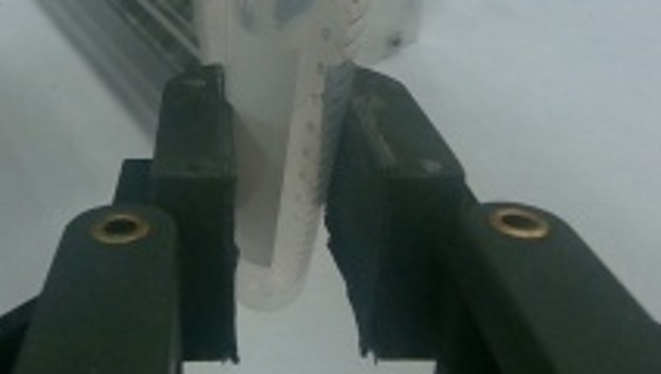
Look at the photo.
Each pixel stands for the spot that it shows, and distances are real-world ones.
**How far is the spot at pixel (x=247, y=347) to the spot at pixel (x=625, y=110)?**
16.6 centimetres

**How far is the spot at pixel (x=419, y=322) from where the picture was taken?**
Approximately 8.6 centimetres.

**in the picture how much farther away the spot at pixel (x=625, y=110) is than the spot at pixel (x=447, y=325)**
18.5 centimetres, approximately.

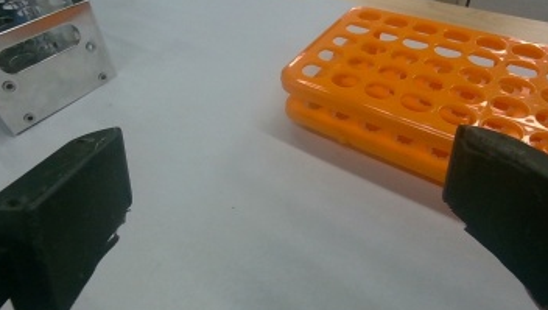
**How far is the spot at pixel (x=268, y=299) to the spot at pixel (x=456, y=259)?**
10.2 centimetres

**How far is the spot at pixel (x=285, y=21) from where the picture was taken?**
Approximately 37.8 centimetres.

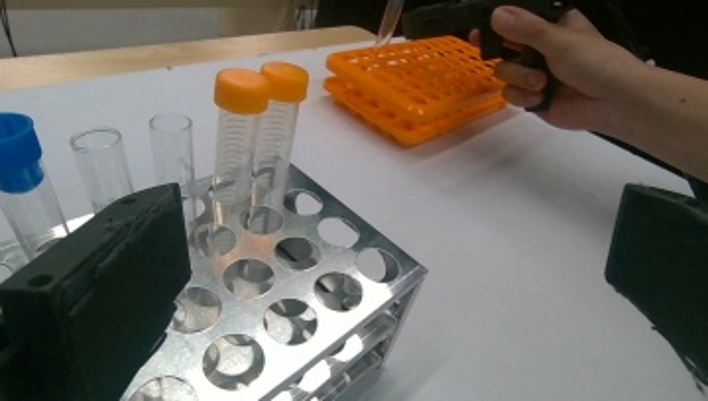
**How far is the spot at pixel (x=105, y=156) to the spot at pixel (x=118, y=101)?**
26.1 centimetres

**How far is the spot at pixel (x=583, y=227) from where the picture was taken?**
Approximately 37.3 centimetres.

